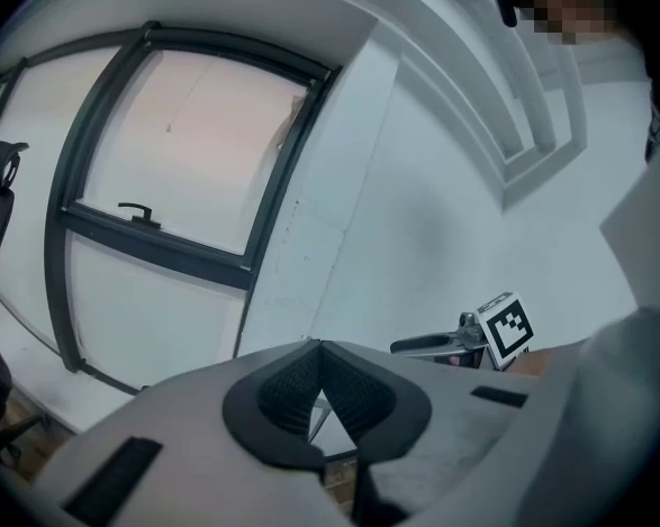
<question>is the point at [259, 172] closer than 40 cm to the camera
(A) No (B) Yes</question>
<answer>(A) No</answer>
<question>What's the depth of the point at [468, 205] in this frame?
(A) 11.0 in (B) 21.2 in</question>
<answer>(B) 21.2 in</answer>
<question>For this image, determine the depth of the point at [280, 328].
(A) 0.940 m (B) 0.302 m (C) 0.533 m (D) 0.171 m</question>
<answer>(B) 0.302 m</answer>
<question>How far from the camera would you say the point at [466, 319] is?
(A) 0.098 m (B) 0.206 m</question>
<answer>(B) 0.206 m</answer>
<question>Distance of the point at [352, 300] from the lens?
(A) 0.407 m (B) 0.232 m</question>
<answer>(A) 0.407 m</answer>
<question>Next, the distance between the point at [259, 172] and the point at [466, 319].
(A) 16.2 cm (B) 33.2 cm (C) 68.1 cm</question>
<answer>(C) 68.1 cm</answer>
